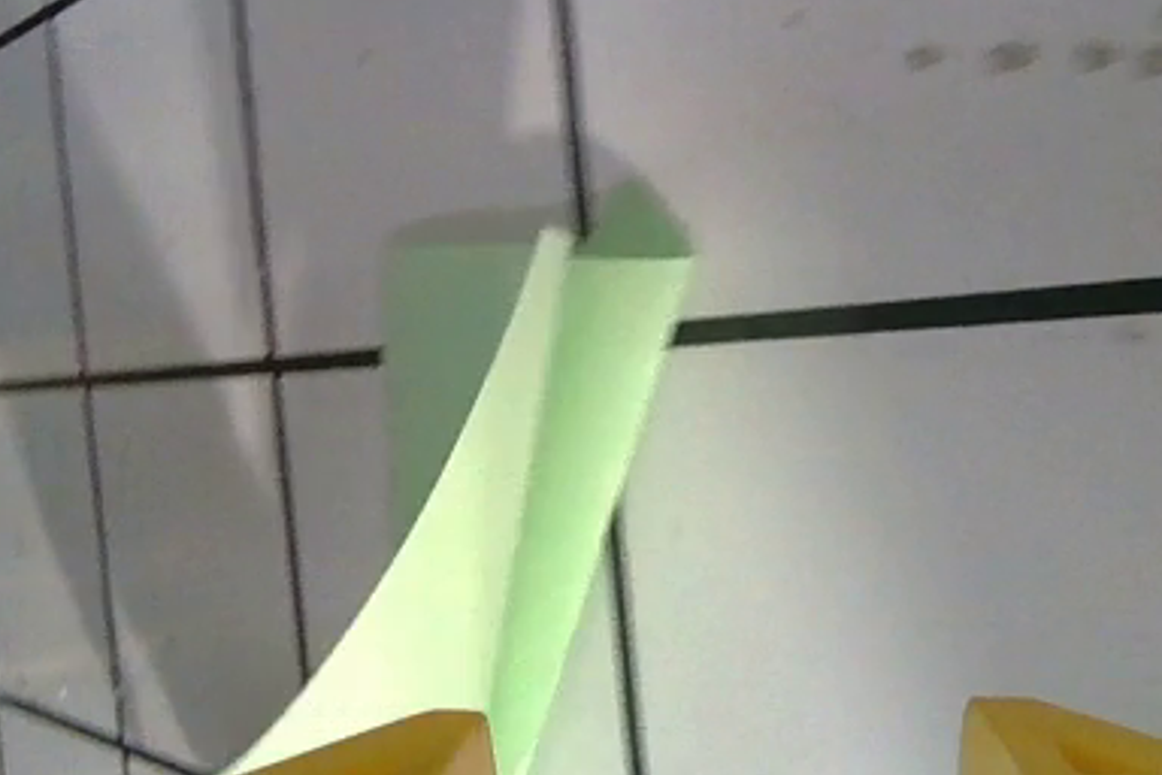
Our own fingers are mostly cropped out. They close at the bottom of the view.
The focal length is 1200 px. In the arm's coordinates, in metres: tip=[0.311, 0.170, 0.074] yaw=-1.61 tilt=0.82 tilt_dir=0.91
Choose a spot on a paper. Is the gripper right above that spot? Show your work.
Paper: at (521, 497)
Where the gripper would land: (1075, 605)
Offset right in the image ≈ -0.097 m
Offset up in the image ≈ 0.004 m
Image right, in the arm's axes = (cos(yaw), sin(yaw)) = (cos(-1.61), sin(-1.61)) = (-0.039, -0.999)
Image up, in the arm's axes = (-sin(yaw), cos(yaw)) = (0.999, -0.039)
Move = offset right × image right + offset up × image up = -0.097 × (-0.039, -0.999) + 0.004 × (0.999, -0.039) = (0.008, 0.097) m
Goal = tip + move = (0.311, 0.170) + (0.008, 0.097) = (0.319, 0.267) m
Distance to move = √(0.008² + 0.097²) = 0.097 m
Lined up (within 0.02 m)? 0.097 ≥ 0.02, so no
